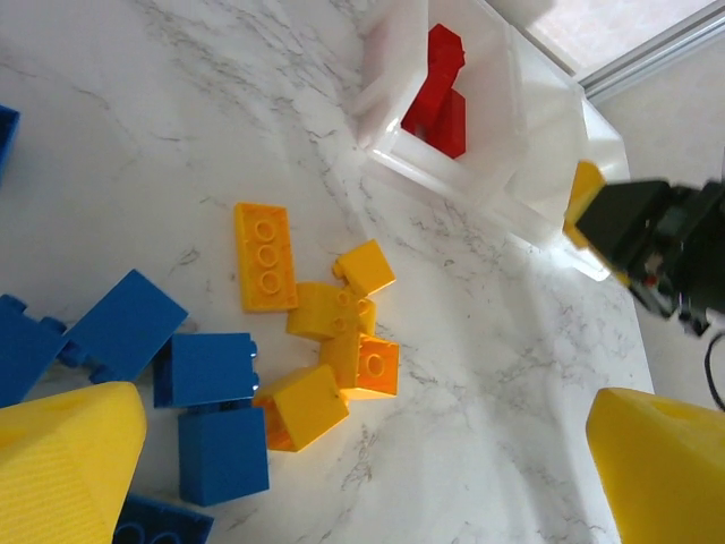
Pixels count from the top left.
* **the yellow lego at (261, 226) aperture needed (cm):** 3.3
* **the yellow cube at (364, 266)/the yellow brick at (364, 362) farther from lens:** yellow cube
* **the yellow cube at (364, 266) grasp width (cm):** 3.0
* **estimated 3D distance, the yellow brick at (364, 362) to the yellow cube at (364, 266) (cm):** 7.0
